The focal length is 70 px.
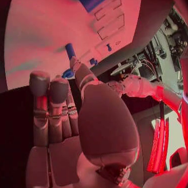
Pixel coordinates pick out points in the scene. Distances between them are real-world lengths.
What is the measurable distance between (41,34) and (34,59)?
57 mm

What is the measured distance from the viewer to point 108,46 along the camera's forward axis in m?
0.21

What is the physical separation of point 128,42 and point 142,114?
109.15 inches

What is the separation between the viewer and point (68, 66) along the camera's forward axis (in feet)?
0.75

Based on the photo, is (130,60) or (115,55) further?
(130,60)

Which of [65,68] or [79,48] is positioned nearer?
[79,48]

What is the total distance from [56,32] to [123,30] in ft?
0.64

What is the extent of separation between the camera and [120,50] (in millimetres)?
330

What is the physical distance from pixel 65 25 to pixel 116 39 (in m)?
0.18

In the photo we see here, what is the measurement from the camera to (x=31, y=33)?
5.7 centimetres

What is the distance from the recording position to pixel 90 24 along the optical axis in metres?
0.11

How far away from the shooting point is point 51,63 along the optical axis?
0.15m

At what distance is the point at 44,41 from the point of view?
3.39 inches

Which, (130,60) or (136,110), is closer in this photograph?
(130,60)

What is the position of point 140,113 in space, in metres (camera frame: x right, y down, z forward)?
(1.866, 0.601, 2.363)

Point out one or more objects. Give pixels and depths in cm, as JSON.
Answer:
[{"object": "short peg", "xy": [70, 51], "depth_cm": 12.4}]

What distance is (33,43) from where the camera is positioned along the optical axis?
7.2 centimetres

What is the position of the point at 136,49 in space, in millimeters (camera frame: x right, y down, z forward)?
(339, -273, 436)
